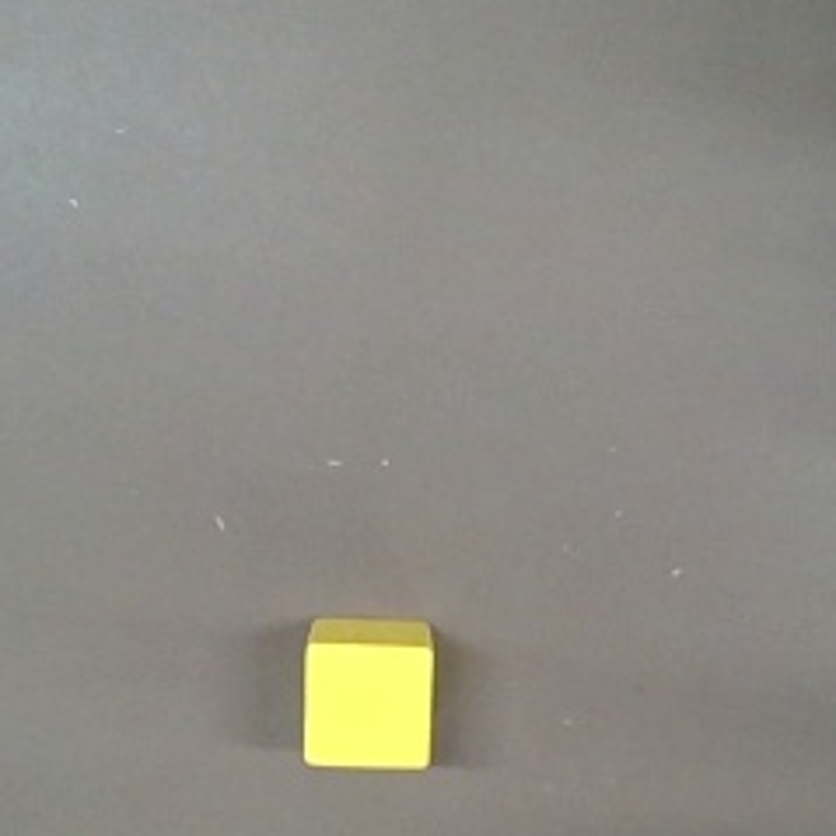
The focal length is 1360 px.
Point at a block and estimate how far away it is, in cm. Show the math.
Position in the image: (365, 697)
Endpoints: (302, 696), (435, 696)
Span in pixels = 435 − 302 = 133 px
Physical span ≈ 5.2 cm
Distance from the camera = focal length × physical span / span in pixels = 1360 × 5.2 / 133 = 53.2 cm
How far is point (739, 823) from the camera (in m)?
0.589
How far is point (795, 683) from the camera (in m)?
0.580
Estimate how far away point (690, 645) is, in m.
0.578
